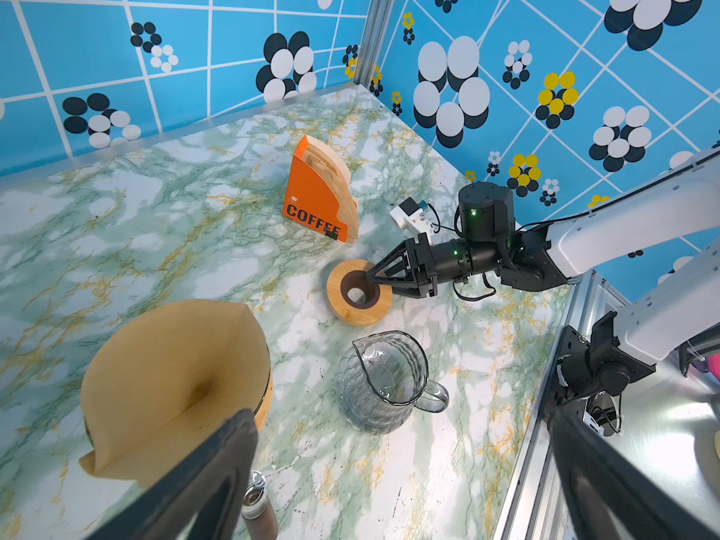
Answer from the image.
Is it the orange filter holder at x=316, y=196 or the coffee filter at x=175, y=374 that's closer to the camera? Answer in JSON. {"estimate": "coffee filter"}
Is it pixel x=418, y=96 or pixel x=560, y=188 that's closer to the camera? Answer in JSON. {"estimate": "pixel x=560, y=188"}
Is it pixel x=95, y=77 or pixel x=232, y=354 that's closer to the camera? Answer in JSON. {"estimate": "pixel x=232, y=354"}
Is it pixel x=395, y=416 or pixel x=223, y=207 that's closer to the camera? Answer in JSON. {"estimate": "pixel x=395, y=416"}
